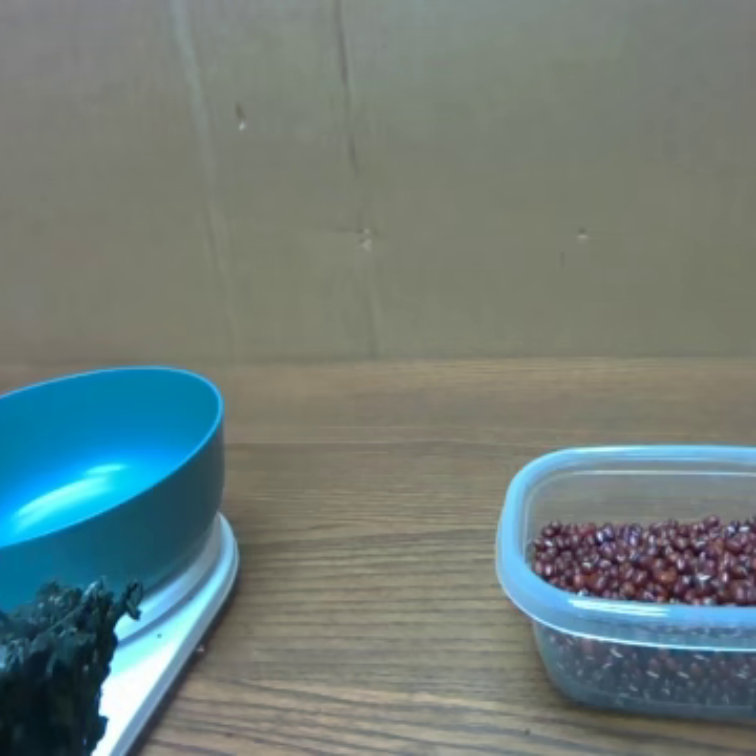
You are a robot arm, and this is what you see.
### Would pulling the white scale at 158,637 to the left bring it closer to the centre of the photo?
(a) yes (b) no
b

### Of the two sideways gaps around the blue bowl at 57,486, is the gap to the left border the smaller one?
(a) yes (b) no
a

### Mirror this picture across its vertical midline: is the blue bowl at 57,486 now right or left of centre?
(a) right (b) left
a

